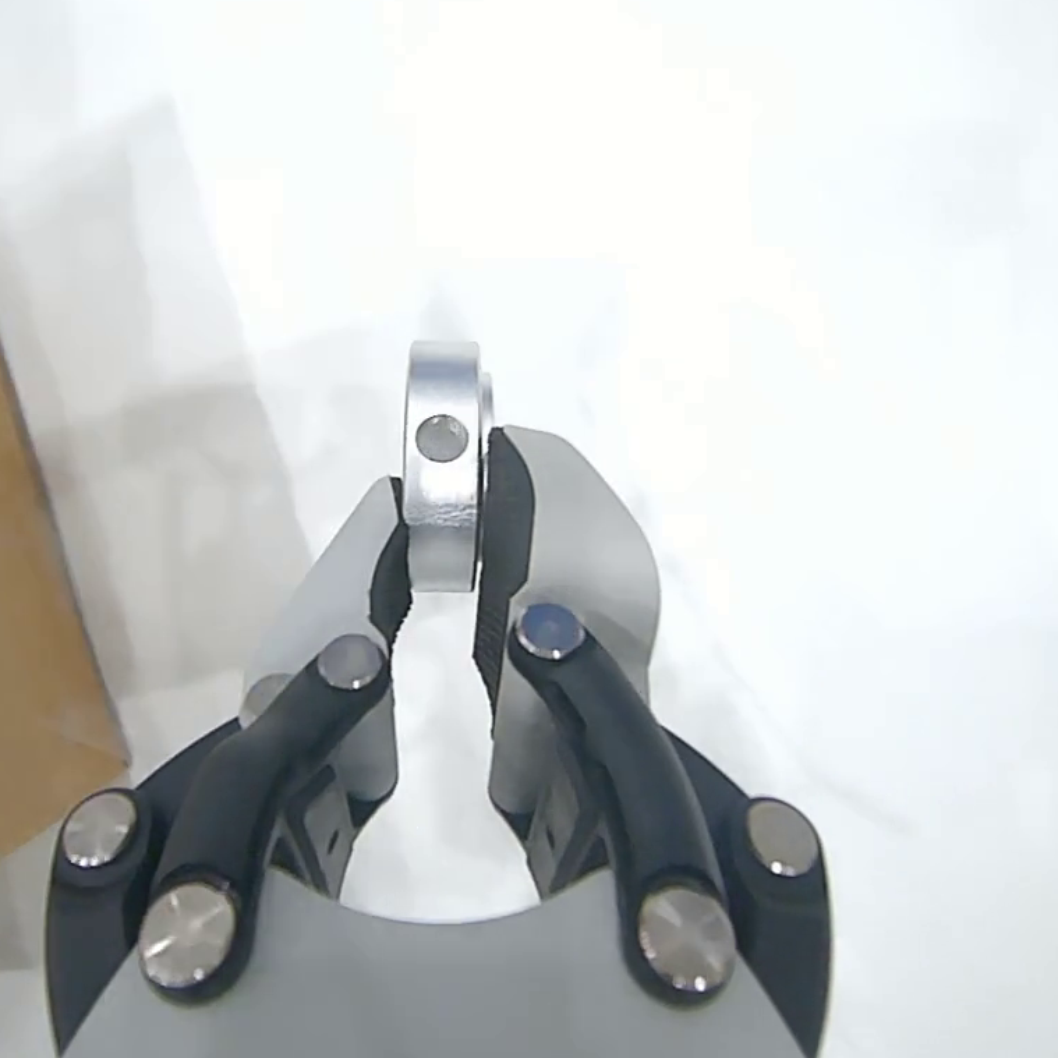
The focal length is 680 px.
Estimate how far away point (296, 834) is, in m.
0.072
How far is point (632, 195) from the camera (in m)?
0.234
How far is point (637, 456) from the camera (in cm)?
23.7
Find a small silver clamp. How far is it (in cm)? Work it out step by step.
Pixel: (449, 414)
Endpoints: (440, 590), (452, 342)
Size in pixels = √((452 − 440)² + (590 − 342)²) = 248 px
Real size ≈ 4.2 cm
Distance from the camera = focal length × real size / size in pixels = 680 × 4.2 / 248 = 11.5 cm
